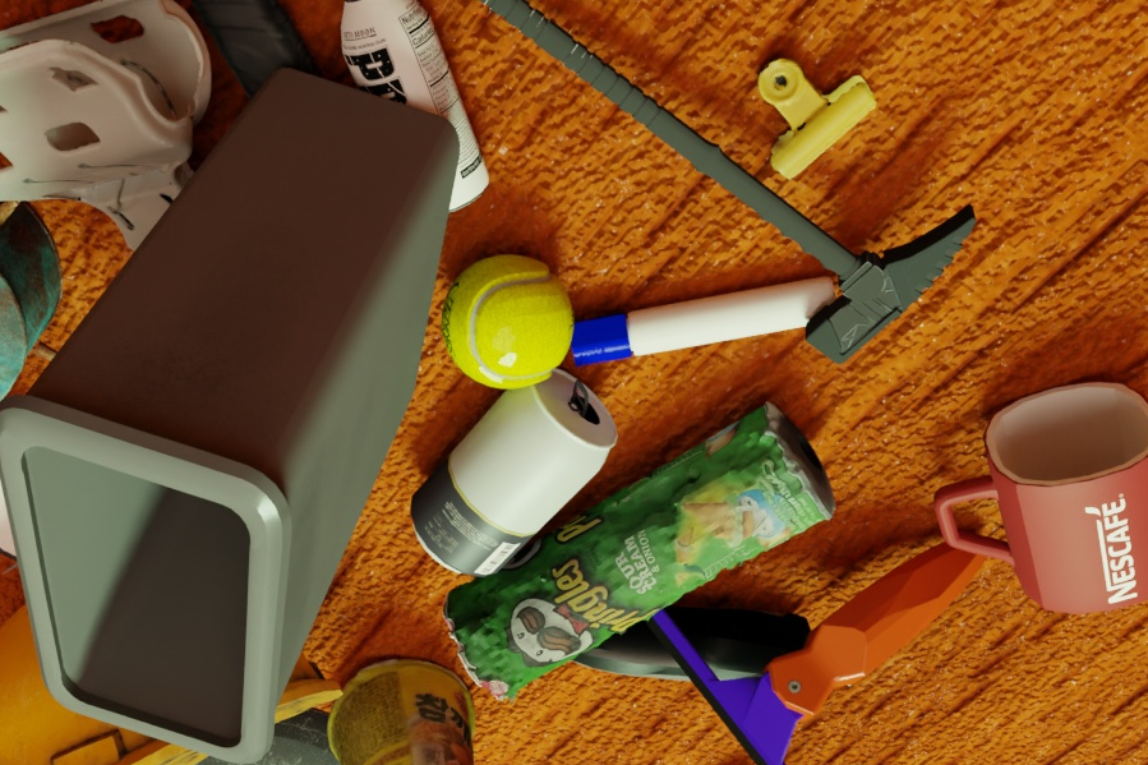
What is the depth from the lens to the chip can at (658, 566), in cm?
65.5
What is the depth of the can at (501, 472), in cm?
62.9
